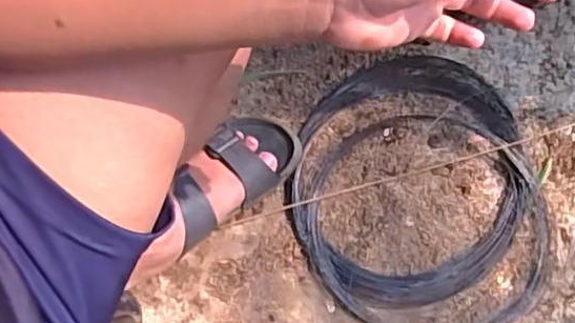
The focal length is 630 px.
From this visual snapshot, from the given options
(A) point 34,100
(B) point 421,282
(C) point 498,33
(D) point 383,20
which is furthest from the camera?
(C) point 498,33

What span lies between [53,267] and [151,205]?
77 mm

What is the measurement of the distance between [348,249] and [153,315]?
243mm

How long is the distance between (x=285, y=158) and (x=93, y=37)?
0.458 meters

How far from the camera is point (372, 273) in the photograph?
773 mm

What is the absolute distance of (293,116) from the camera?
82.3cm

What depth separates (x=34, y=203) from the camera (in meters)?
0.431

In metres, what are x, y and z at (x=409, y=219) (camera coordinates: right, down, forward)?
(0.154, 0.072, 0.787)

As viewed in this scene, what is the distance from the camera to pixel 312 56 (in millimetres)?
837

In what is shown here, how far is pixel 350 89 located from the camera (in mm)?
825

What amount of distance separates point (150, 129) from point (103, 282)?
0.427ft

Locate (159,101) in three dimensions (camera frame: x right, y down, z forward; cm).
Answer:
(-8.5, -4.0, 43.1)

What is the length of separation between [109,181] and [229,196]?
313 millimetres

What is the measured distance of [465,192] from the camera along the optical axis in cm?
78.9

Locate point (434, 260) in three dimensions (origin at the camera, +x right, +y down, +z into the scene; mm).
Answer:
(182, 122, 772)

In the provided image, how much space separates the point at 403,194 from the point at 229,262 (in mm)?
231

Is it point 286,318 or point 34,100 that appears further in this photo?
point 286,318

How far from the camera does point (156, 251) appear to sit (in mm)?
691

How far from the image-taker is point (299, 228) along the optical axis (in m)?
0.785

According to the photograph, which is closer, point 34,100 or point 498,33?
point 34,100

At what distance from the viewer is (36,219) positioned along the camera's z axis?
0.435m

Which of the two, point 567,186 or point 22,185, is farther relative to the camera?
point 567,186

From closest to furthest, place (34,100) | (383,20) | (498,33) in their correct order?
(383,20) → (34,100) → (498,33)
